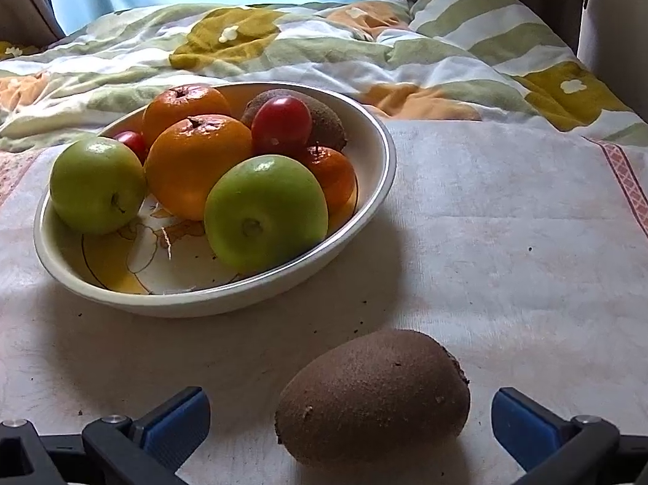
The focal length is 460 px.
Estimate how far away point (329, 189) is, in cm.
21.8
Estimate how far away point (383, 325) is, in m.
0.197
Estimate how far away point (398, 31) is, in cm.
89.8
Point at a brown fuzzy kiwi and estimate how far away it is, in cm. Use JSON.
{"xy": [374, 395], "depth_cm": 13.7}
